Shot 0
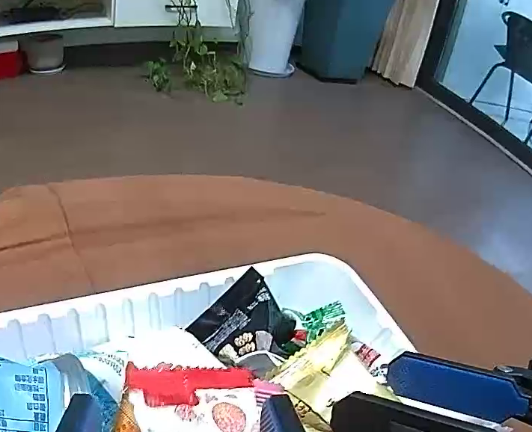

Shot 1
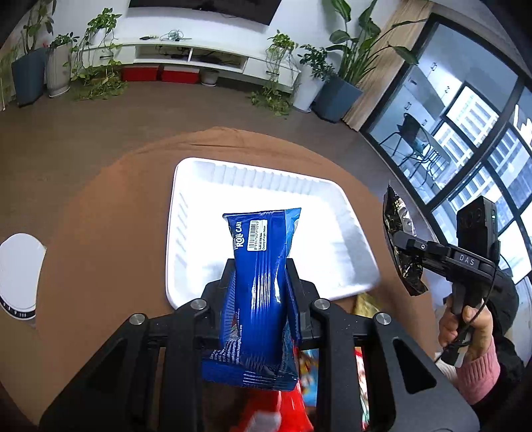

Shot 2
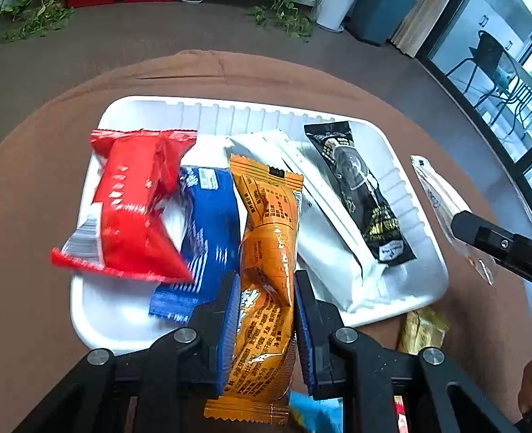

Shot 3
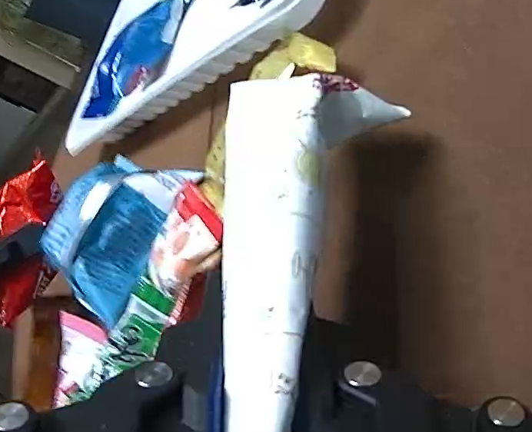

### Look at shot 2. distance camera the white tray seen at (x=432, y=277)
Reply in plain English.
Estimated at 0.21 m.

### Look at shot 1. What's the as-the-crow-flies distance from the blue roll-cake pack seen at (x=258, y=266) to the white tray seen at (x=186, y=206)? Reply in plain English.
About 0.20 m.

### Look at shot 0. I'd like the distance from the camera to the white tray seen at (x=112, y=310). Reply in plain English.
0.24 m or so.

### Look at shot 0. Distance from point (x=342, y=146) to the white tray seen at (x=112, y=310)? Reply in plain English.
Best guess: 1.70 m.

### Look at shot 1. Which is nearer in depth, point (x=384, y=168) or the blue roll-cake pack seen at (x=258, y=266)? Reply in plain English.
the blue roll-cake pack seen at (x=258, y=266)

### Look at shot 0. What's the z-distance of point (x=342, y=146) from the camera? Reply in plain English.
I'd say 1.86 m.

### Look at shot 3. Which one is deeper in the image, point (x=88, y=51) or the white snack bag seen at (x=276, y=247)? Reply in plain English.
Point (x=88, y=51) lies farther out.

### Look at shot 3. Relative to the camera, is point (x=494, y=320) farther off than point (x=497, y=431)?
Yes

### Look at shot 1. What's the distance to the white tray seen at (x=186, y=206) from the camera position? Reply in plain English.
Close to 0.27 m.

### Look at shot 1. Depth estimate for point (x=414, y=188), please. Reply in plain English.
Depth: 2.17 m.

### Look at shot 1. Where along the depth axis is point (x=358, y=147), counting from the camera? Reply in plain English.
Looks like 2.19 m.

